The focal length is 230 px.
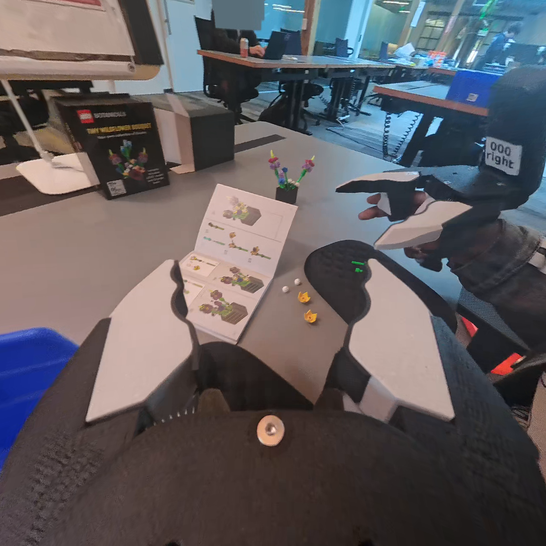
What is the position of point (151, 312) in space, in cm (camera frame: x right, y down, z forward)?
(-4.6, 1.5, 8.6)

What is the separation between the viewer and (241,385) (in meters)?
0.185

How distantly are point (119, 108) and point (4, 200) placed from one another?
0.235 m

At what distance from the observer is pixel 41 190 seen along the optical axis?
1.245ft

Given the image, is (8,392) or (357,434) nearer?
(357,434)

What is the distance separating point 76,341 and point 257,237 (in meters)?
0.216

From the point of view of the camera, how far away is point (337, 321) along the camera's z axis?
0.262 meters

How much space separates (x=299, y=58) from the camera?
109.35 inches

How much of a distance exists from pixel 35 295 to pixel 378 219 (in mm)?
510

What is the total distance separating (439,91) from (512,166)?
6.304 ft

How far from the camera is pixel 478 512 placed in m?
0.040

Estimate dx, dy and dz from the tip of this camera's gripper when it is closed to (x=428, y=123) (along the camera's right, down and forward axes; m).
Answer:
(0.973, -0.922, 1.285)

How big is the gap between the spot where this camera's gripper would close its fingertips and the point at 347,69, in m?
4.226

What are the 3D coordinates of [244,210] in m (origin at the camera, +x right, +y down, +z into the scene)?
(-0.038, -0.085, 0.308)

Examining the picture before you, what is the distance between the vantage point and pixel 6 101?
1.263 m

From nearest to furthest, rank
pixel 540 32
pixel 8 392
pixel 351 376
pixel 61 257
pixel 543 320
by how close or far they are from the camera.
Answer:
pixel 351 376, pixel 8 392, pixel 543 320, pixel 61 257, pixel 540 32

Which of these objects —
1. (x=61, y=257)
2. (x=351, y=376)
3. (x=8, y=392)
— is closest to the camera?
(x=351, y=376)

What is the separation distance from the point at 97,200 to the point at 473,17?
291.80 inches

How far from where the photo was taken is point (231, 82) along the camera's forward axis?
2296 millimetres

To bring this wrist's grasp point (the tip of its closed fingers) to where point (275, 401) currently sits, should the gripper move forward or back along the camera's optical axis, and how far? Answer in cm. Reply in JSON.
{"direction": "forward", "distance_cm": 3.6}

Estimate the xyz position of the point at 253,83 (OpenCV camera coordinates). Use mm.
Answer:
(-215, -2062, 2492)

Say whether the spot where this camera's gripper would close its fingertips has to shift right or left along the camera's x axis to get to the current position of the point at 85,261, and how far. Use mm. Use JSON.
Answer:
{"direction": "left", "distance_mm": 234}

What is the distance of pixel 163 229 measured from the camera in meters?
0.349

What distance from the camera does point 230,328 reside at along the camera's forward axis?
0.238 meters

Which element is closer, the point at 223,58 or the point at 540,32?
the point at 223,58

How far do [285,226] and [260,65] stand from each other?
2321 mm
